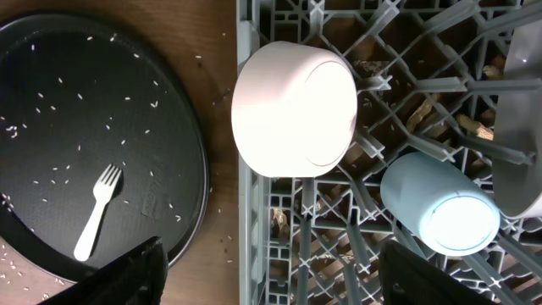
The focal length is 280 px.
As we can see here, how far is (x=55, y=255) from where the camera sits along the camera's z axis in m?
0.400

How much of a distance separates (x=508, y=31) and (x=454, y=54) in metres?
0.053

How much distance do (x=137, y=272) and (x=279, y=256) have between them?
0.904 feet

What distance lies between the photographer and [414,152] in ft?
0.899

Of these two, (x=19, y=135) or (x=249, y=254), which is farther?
(x=19, y=135)

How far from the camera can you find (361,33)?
282 mm

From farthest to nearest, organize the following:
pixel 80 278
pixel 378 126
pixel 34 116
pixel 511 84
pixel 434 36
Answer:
pixel 80 278, pixel 34 116, pixel 378 126, pixel 434 36, pixel 511 84

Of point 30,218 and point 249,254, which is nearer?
point 249,254

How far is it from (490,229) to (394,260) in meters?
0.174

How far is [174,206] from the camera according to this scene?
0.357 meters

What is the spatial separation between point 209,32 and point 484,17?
275mm

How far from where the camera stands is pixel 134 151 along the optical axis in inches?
13.72

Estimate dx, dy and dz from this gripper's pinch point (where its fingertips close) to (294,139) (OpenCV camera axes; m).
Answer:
(0.018, -0.044, 0.100)

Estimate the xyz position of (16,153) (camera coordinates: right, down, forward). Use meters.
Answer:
(-0.350, 0.002, 0.377)

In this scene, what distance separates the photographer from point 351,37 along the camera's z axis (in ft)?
0.932

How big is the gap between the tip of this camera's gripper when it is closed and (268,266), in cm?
26.3

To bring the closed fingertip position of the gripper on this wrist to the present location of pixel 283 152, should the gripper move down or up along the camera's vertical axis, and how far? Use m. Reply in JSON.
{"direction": "up", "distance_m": 0.034}

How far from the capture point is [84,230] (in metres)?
0.384

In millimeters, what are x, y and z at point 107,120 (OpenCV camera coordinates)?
(-204, -40, 346)

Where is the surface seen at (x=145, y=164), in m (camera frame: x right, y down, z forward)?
(-0.158, 0.016, 0.350)

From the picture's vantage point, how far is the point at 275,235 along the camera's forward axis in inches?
13.34

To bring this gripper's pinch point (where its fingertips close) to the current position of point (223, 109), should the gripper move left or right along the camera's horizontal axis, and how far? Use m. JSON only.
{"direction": "left", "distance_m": 0.053}

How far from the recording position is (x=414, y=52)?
0.912ft

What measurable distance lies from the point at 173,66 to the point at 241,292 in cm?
25.6

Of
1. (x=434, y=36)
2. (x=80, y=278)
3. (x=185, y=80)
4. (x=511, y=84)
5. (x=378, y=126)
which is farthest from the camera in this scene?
(x=80, y=278)

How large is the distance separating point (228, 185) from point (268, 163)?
0.141 m

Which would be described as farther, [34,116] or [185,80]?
[34,116]
